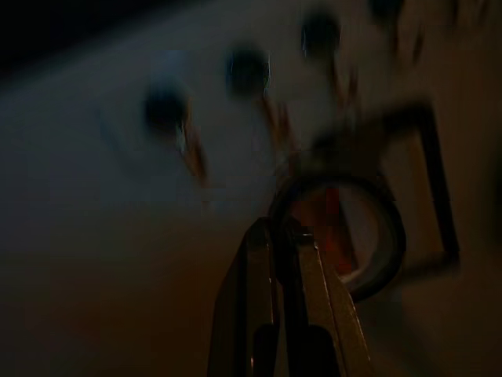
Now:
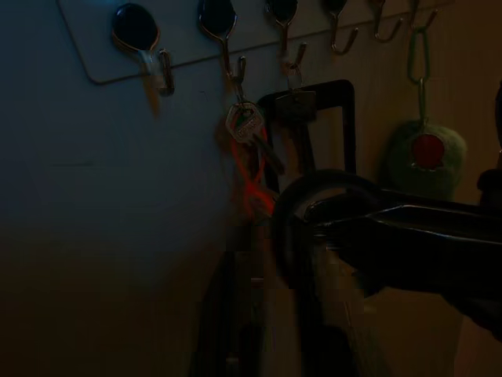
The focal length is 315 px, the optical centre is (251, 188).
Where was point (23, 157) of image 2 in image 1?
[96, 249]
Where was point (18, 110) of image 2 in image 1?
[85, 210]
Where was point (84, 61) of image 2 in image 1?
[130, 154]
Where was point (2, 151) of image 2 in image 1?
[80, 248]
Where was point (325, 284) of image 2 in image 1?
on the gripper
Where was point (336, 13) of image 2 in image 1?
[391, 22]
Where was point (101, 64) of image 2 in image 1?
[146, 152]
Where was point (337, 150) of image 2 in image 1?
[427, 175]
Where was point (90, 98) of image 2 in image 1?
[142, 185]
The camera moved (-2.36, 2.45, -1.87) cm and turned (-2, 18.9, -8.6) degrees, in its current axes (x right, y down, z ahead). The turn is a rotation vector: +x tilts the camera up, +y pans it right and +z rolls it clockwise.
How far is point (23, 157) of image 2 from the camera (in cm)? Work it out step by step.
Same point in image 1: (96, 249)
Lens distortion: small
With the camera's turn undone = (96, 249) rotated by (2, -18.9, 8.6) degrees = (-73, 213)
Shift in x = -73 − 23 = -96 px
Pixels from centre = -73 − 251 = -324 px
Depth = (focal length × move right − pixels from centre × move ahead) / shift = (315 × (-2.36) − (-324) × (-1.87)) / (-96) = (-743.4 − 605.88) / (-96) = -1349.28 / (-96) = 14.1 cm
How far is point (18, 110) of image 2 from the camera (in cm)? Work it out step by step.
Same point in image 1: (85, 210)
Lens distortion: small
With the camera's turn undone = (85, 210) rotated by (2, -18.9, 8.6) degrees = (-84, 162)
Shift in x = -84 − 18 = -102 px
Pixels from centre = -84 − 251 = -335 px
Depth = (focal length × move right − pixels from centre × move ahead) / shift = (315 × (-2.36) − (-335) × (-1.87)) / (-102) = (-743.4 − 626.45) / (-102) = -1369.85 / (-102) = 13.4 cm
